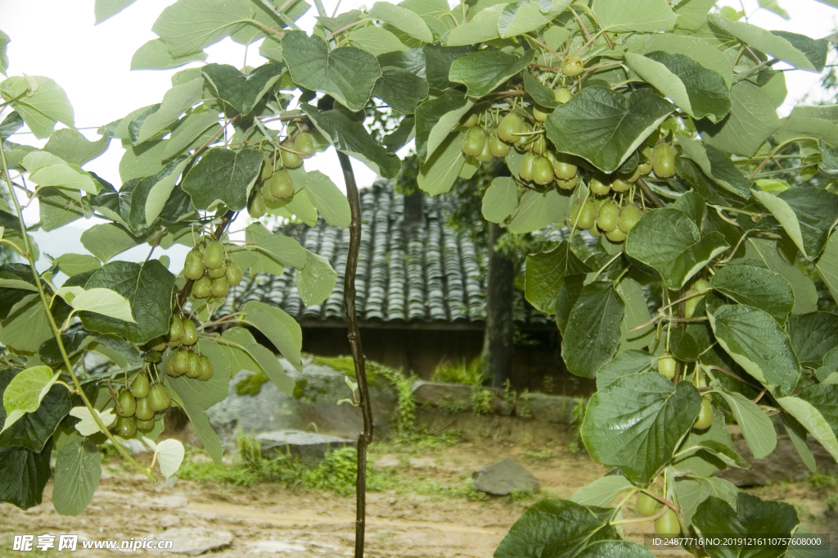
Question: What depth would a depth sensor at the camera report for the bare wooden pole? In m, please.
Answer: 1.65 m

